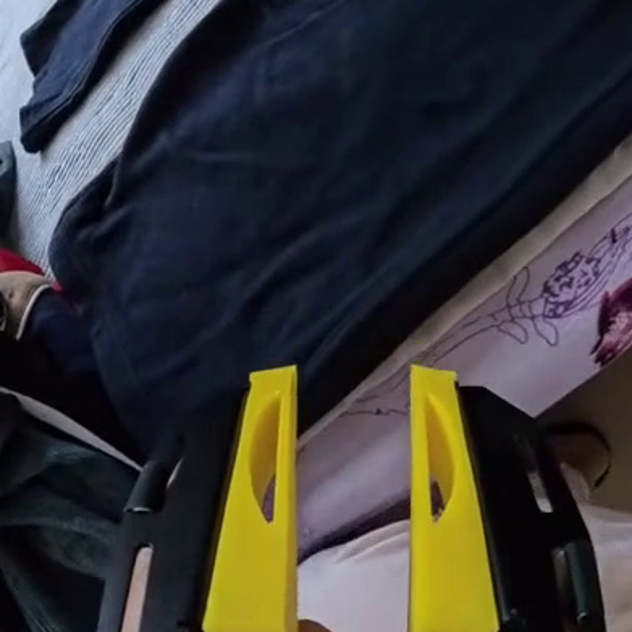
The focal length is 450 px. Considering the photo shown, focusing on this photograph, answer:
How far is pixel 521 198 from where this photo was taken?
0.686 feet

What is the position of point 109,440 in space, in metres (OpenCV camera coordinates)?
(-0.145, 0.083, 0.292)

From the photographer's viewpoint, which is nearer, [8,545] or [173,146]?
[8,545]

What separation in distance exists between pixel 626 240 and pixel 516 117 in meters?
0.08

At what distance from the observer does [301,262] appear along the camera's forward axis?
0.849 feet

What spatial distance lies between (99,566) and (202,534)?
23.3 cm

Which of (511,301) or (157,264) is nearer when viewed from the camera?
(511,301)

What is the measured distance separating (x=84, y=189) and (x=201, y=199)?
0.440 ft

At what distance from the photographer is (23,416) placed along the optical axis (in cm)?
25.7

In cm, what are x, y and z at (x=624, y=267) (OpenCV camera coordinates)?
(15.0, -2.7, 19.1)

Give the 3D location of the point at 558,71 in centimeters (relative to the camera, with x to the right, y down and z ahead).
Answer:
(12.4, -13.2, 20.1)

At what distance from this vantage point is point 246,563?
69mm

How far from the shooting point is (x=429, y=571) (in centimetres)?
6.6

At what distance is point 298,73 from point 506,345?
206 millimetres

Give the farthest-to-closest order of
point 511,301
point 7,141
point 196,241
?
point 7,141 → point 196,241 → point 511,301

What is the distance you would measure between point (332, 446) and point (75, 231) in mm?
269

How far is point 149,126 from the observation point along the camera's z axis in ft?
1.05

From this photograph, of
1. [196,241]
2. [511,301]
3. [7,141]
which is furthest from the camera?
[7,141]

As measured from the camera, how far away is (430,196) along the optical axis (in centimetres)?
22.9

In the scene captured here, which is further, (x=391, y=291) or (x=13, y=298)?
(x=13, y=298)

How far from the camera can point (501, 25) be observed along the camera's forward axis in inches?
8.46

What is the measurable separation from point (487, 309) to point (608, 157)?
101 mm

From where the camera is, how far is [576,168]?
0.20 meters
